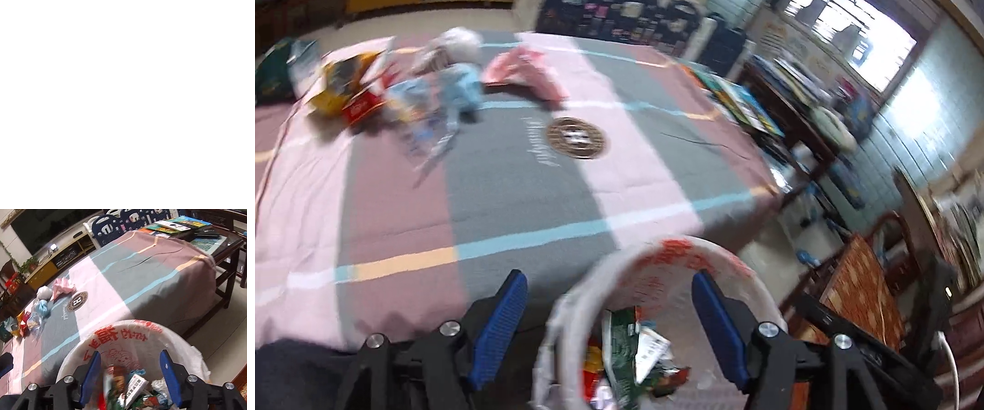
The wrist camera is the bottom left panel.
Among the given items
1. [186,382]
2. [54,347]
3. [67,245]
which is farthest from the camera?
[67,245]

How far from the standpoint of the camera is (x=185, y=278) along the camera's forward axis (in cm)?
29.2

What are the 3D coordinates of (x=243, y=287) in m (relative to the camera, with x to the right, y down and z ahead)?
(0.848, -0.178, 0.647)

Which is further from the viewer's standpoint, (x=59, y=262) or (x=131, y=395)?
(x=59, y=262)

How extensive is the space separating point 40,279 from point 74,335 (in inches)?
92.95

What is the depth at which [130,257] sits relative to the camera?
449 millimetres

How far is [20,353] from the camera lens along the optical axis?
0.382 metres

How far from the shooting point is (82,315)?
0.345 m

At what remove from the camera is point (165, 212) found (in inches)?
55.70

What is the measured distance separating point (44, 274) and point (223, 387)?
261.4cm

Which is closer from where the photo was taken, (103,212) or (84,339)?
(84,339)

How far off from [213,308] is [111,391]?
660mm

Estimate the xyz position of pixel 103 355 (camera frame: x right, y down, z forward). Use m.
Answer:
(-0.046, 0.104, 0.290)

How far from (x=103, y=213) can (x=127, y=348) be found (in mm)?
2844

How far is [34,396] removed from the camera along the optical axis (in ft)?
0.164

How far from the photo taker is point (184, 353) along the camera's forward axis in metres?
0.172

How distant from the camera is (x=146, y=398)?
0.256 meters

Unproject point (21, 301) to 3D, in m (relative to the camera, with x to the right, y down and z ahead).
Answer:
(-2.312, -0.228, 2.325)

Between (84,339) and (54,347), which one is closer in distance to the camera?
(84,339)

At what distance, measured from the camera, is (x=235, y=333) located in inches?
20.11

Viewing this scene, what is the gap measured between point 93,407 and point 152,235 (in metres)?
0.614

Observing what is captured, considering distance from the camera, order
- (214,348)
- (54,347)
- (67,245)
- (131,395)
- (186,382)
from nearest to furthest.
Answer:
(186,382)
(131,395)
(54,347)
(214,348)
(67,245)

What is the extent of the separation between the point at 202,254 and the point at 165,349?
0.928 ft
